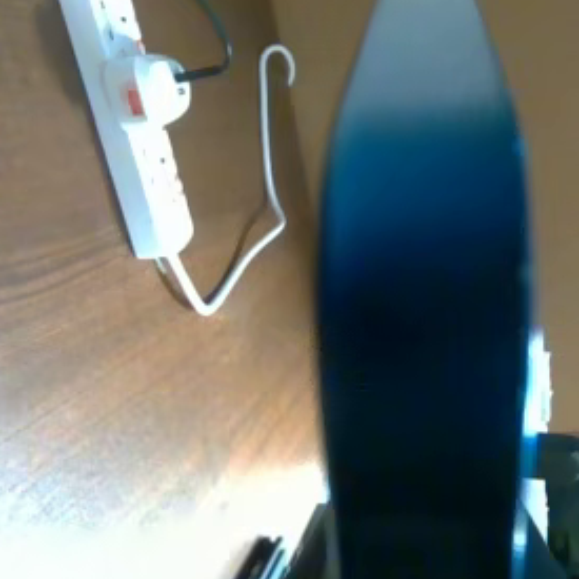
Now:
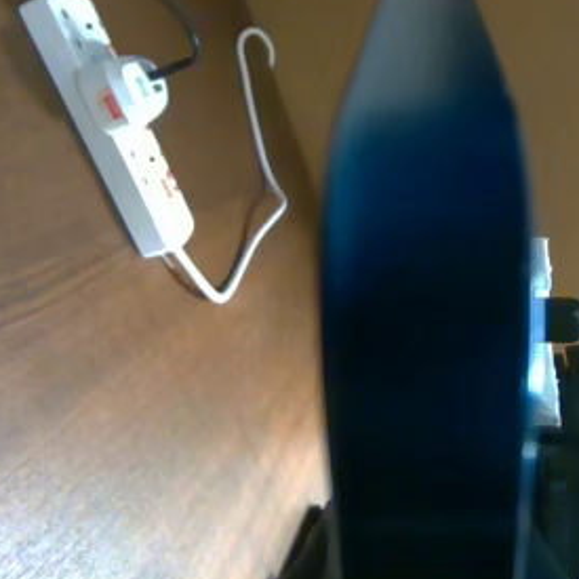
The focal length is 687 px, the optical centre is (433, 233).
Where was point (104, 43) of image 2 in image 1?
[135, 38]
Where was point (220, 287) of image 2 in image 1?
[207, 299]
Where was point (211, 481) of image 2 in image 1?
[167, 498]
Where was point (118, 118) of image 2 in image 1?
[138, 115]
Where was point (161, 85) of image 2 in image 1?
[184, 88]
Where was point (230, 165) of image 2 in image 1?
[236, 177]
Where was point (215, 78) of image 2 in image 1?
[236, 90]
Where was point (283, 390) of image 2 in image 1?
[251, 412]
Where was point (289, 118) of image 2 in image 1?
[299, 139]
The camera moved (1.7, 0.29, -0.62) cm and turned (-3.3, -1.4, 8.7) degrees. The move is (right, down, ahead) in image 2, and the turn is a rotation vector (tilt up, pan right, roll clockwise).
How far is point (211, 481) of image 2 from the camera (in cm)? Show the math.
In image 1: (167, 498)
Lens distortion: small
With the camera's turn undone = (167, 498) rotated by (3.3, 1.4, -8.7) degrees = (230, 486)
Shift in x = 230 - 211 = 19 px
Pixels from centre = 230 - 433 = -203 px
Depth = (focal length * move right - pixels from centre * move ahead) / shift = (687 * 1.7 - (-203) * (-0.62)) / 19 = (1167.9 - 125.86) / 19 = 1042.04 / 19 = 54.8 cm
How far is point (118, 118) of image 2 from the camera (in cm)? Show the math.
In image 1: (138, 115)
Lens distortion: small
With the camera's turn undone = (138, 115) rotated by (3.3, 1.4, -8.7) degrees = (138, 120)
Shift in x = 138 - 118 = 20 px
Pixels from centre = 138 - 433 = -295 px
Depth = (focal length * move right - pixels from centre * move ahead) / shift = (687 * 1.7 - (-295) * (-0.62)) / 20 = (1167.9 - 182.9) / 20 = 985 / 20 = 49.2 cm
